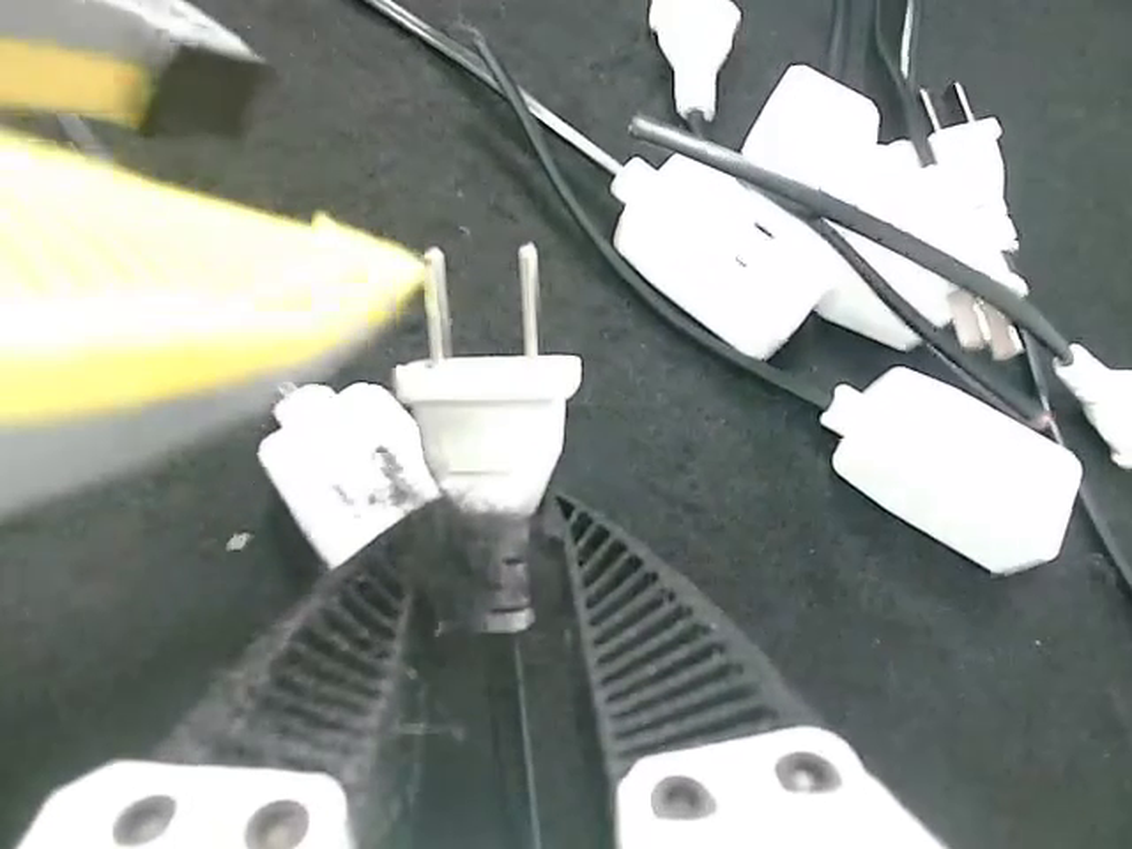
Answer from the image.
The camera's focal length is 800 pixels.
### Grasp planning: width of the white plug at 952,467? [centimeters] Number only.
3.3

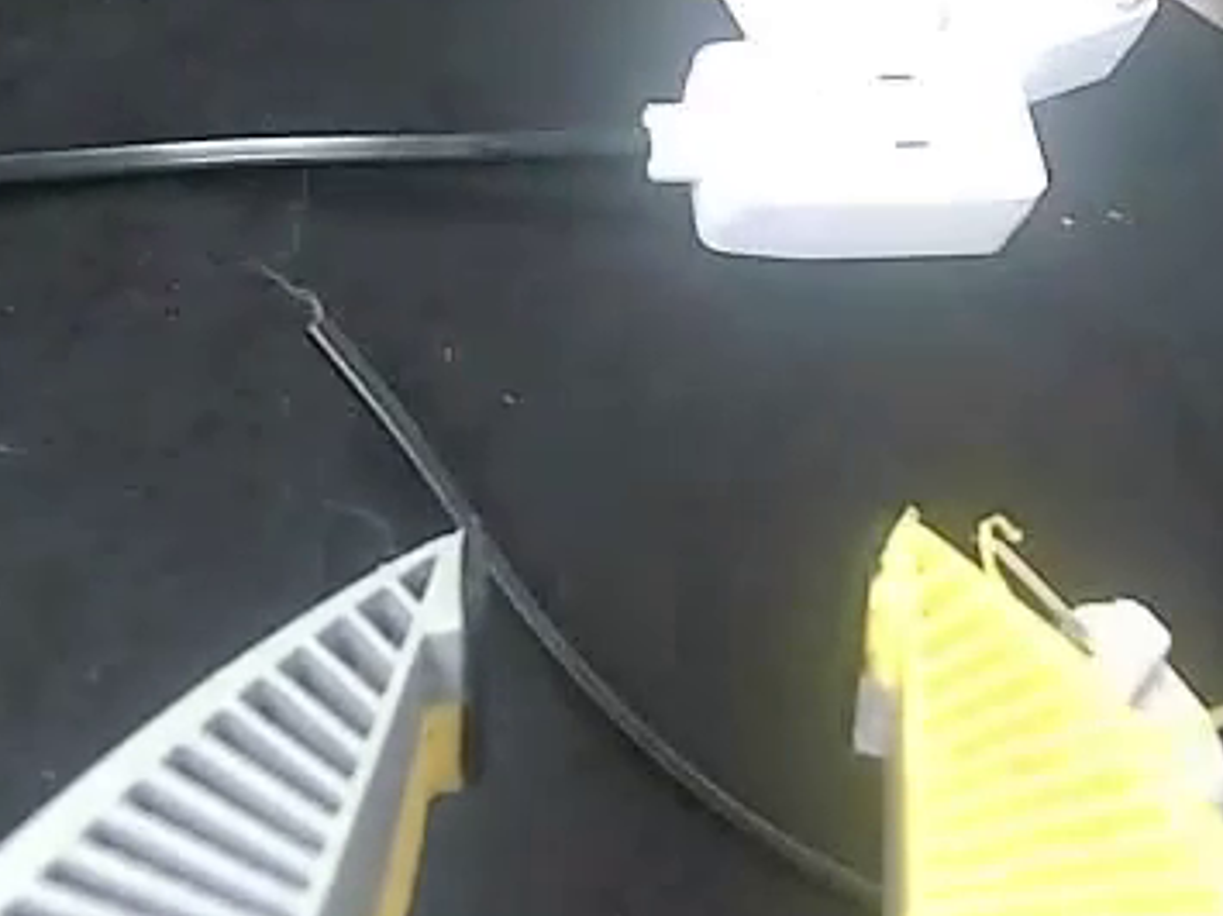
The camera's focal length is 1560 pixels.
### Grasp planning: width of the white corded block at 807,160? [centimeters] Number only.
2.9

